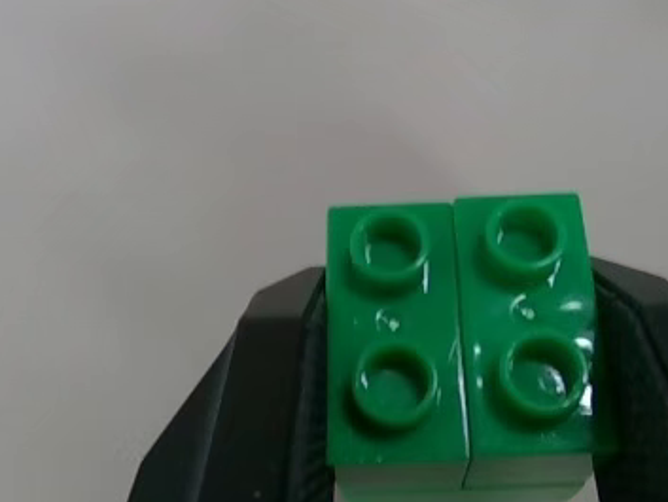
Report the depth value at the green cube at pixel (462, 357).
0.083m

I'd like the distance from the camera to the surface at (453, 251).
0.088m

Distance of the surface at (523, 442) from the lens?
0.078m

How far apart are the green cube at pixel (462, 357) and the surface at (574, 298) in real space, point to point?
0.015m

